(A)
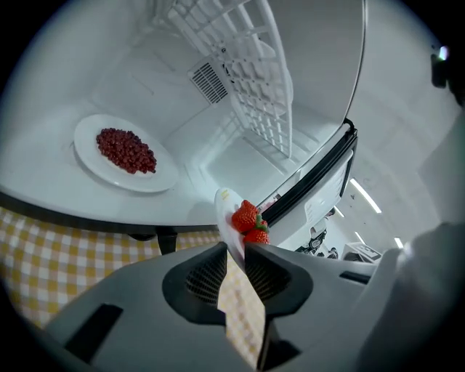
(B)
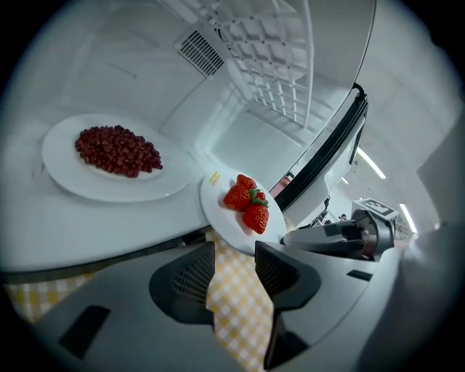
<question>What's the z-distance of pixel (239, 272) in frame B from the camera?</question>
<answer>14.7 cm</answer>
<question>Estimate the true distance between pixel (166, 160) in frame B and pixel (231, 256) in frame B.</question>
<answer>17.5 cm</answer>
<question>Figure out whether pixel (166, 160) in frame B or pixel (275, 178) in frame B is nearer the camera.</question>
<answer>Pixel (166, 160) in frame B</answer>
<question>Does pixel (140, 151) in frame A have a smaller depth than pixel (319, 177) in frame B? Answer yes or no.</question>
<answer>Yes</answer>
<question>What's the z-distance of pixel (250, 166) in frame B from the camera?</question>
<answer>26.7 cm</answer>
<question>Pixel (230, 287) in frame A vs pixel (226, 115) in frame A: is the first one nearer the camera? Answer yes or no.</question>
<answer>Yes</answer>
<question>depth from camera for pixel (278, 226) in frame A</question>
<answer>26.7 cm</answer>
